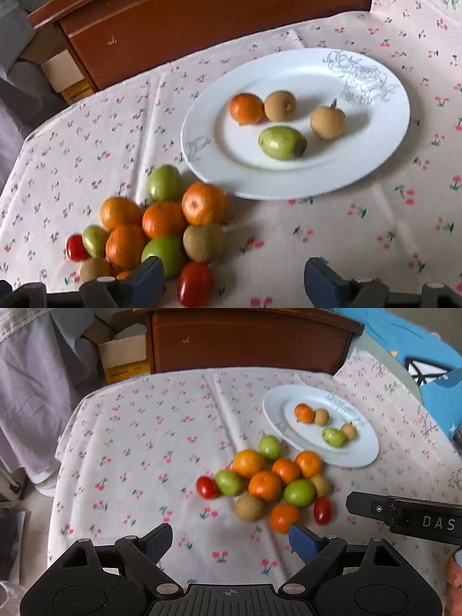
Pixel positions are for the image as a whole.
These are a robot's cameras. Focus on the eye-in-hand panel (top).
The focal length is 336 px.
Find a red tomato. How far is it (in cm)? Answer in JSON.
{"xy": [195, 285], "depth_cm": 20.0}
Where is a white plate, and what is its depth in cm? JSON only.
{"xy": [380, 134], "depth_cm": 23.9}
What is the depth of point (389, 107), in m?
0.25
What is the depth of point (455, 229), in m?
0.18
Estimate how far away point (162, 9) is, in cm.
39.1
